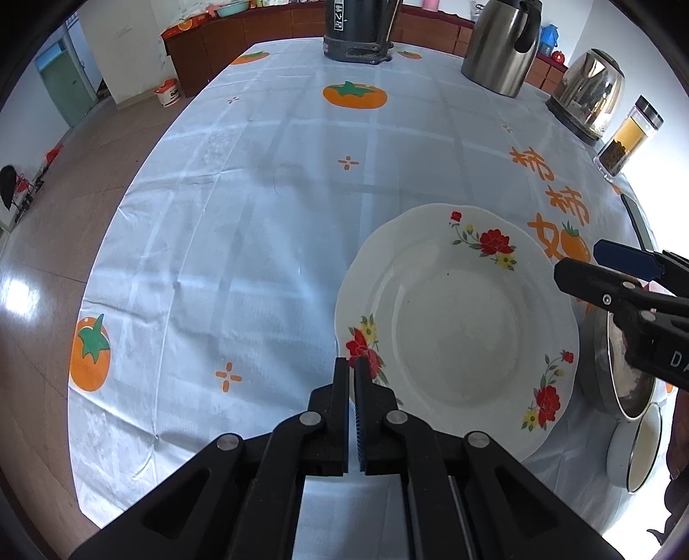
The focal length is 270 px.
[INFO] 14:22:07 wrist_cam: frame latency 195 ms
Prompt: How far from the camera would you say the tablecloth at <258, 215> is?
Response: around 21.5 centimeters

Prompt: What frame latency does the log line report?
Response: 195 ms

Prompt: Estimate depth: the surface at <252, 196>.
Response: around 22.2 centimeters

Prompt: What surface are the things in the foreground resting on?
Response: They are on a table covered with a pale tablecloth printed with orange fruit.

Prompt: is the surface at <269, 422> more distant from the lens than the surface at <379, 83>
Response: nope

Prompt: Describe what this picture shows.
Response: A black gripper reaches over a table holding a white plate with red and yellow flowers, with metal kettles, a glass jar and a few bowls or cups around it.

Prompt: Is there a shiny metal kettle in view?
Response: Yes, there is a shiny metal kettle near the top right.

